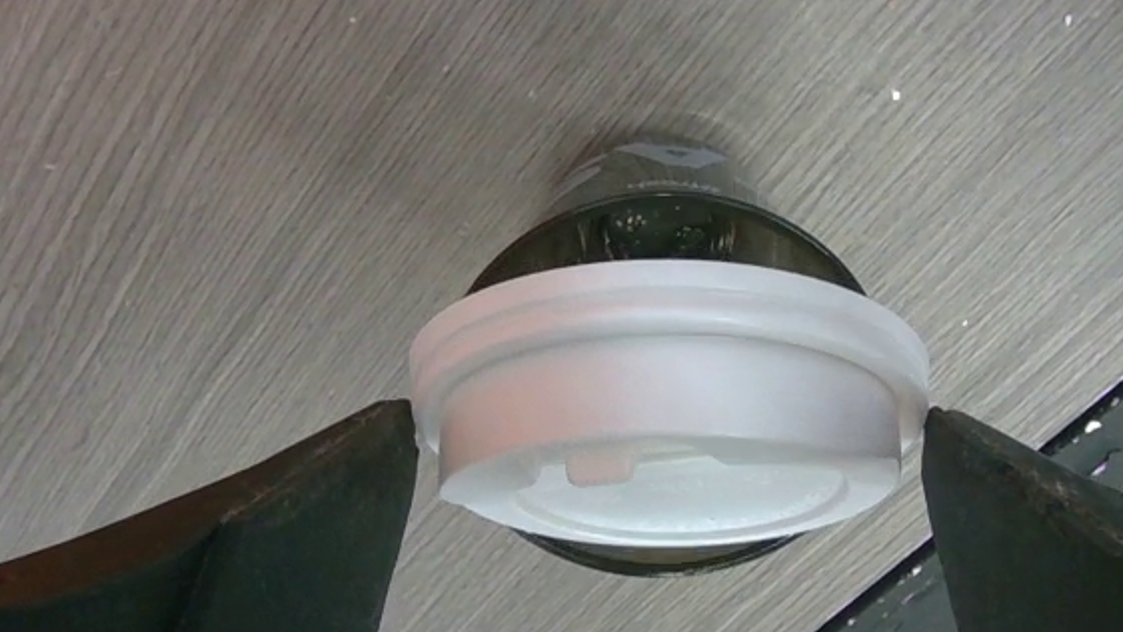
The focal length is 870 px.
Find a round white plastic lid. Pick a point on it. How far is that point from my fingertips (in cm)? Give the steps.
Where the fingertips would meet: pixel (666, 419), depth ≈ 14.9 cm
Round white plastic lid: pixel (672, 401), depth ≈ 11.7 cm
Forward = object depth - fingertip depth = 11.7 - 14.9 = -3.2 cm
Right of the fingertips ≈ 0.1 cm
Down from the fingertips ≈ -0.6 cm
Total distance = √(forward² + right² + down²) = √((-3.2)² + 0.1² + (-0.6)²) = 3.3 cm
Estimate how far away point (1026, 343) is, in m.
0.277
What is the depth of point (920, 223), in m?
0.257
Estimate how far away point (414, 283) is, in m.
0.257
